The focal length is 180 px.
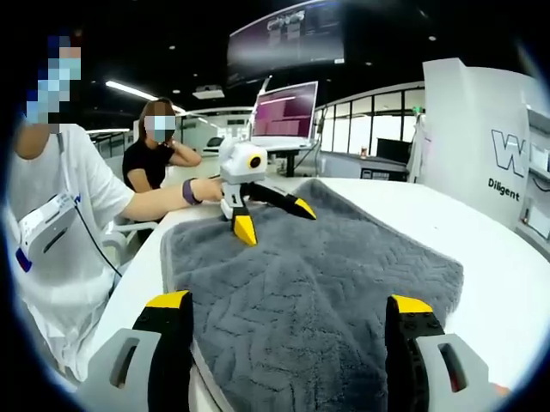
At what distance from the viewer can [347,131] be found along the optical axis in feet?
15.662

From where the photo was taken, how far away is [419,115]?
1796 mm

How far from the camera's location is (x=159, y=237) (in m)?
0.260

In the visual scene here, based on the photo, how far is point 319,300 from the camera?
0.154 meters

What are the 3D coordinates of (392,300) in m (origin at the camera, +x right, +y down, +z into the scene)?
(0.066, 0.054, 0.090)

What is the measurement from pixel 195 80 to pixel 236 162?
4232 millimetres

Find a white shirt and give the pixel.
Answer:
[73, 287]

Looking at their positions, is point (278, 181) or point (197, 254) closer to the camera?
point (197, 254)

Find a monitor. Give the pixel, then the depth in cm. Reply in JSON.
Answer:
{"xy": [284, 112], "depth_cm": 64.5}

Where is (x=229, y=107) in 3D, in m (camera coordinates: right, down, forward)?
(-1.757, -3.349, 4.771)

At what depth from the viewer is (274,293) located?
6.38 inches

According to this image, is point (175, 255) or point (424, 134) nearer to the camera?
point (175, 255)

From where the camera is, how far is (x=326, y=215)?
345mm

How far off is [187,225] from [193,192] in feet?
0.452

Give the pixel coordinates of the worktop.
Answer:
(499,283)

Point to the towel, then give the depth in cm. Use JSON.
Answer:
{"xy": [309, 275], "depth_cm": 18.5}

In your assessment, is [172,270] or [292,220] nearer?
[172,270]

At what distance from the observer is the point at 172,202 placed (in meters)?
0.357

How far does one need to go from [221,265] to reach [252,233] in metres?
0.068

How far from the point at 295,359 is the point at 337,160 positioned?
2.750 meters

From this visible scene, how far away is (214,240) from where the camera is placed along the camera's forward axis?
0.239m
